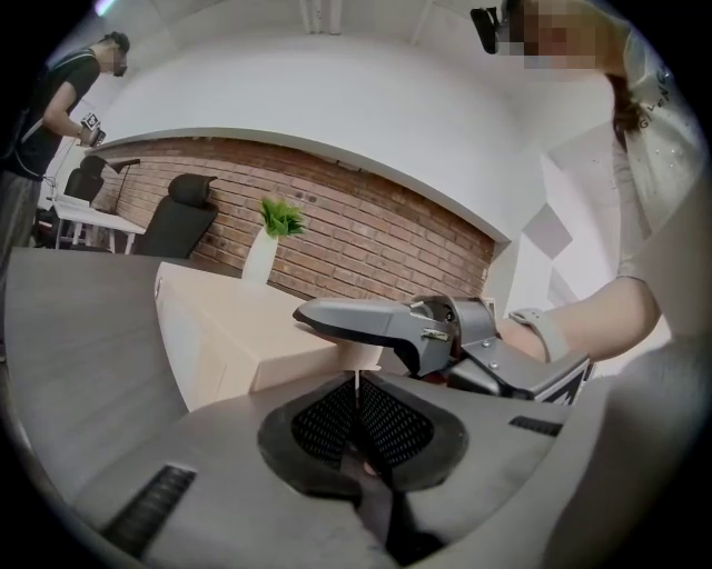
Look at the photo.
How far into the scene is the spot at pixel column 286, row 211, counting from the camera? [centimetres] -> Approximately 42cm.
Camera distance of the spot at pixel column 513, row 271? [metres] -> Roughly 0.73m from the viewpoint.
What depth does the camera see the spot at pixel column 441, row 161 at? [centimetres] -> About 70cm from the camera.
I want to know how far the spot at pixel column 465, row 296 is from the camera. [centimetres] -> It's roughly 89cm from the lens.
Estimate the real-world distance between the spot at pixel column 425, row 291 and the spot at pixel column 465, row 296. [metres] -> approx 0.28m
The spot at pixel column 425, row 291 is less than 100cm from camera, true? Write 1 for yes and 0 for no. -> 1
